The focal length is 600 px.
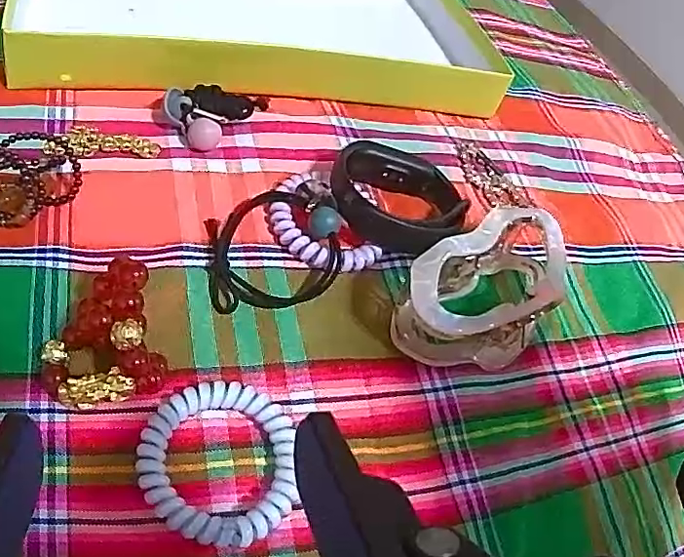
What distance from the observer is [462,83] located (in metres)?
0.32

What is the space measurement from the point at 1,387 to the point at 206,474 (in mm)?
73

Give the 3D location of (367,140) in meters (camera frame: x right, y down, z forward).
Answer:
(0.013, -0.062, 0.269)

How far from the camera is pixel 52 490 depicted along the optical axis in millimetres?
157

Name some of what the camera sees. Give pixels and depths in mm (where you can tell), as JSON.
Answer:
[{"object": "black wristband", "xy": [394, 187], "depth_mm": 279}, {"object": "dark bead necklace", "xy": [4, 178]}, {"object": "empty yellow box", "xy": [238, 65], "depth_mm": 275}, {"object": "pale blue spiral hair tie", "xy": [217, 465]}]

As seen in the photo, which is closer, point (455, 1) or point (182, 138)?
point (182, 138)

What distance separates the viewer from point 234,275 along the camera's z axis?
8.68 inches

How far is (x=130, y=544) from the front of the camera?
0.15 m

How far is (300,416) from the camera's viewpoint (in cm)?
20.1

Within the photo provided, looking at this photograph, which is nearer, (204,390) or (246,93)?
(204,390)

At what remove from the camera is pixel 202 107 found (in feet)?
0.85

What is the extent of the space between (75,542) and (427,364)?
0.14 m

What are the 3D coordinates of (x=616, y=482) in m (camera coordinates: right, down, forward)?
(0.121, 0.083, 0.225)

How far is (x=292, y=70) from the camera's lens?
0.29 meters

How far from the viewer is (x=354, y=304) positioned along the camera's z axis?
236 millimetres

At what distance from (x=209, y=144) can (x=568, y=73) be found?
0.32m

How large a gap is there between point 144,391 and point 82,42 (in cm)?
16.4

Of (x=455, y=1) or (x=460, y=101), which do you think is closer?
(x=460, y=101)
